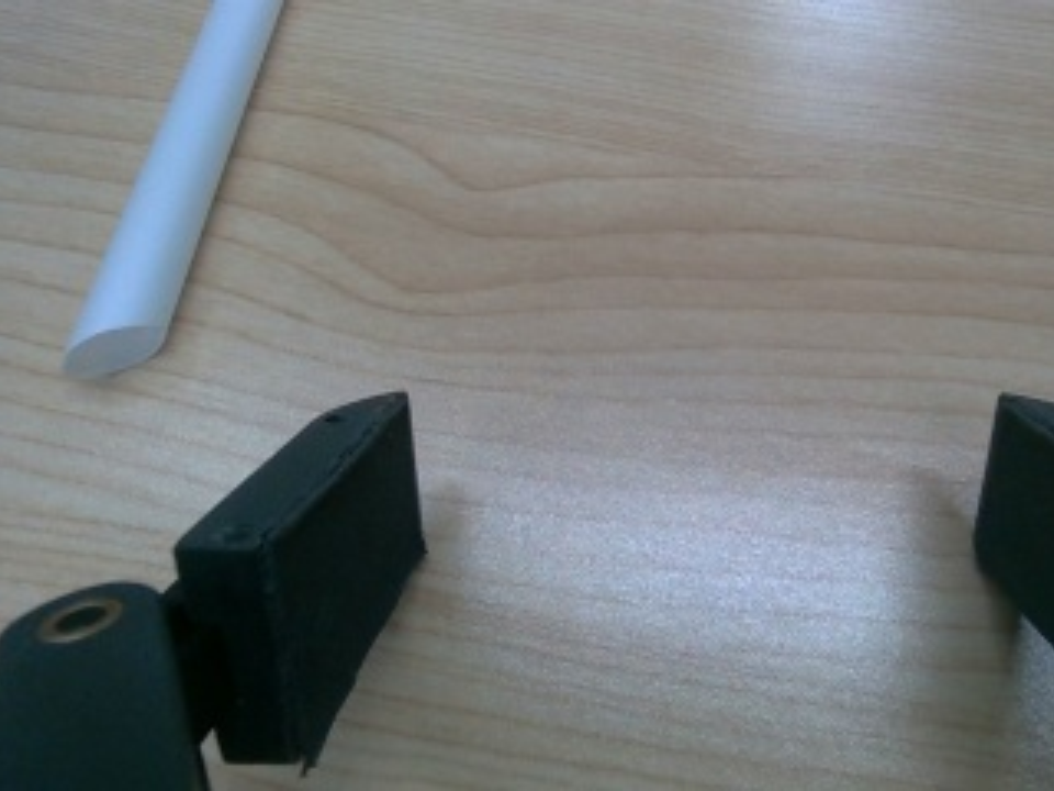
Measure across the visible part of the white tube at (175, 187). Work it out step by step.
Real span: about 1.3 cm
Opposite edges: (138, 172), (208, 201)
Apparent span = sqrt((208 - 138)^2 + (201 - 172)^2) = 76 px
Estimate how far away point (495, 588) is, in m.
0.102
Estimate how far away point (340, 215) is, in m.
0.133
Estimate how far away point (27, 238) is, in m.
0.130
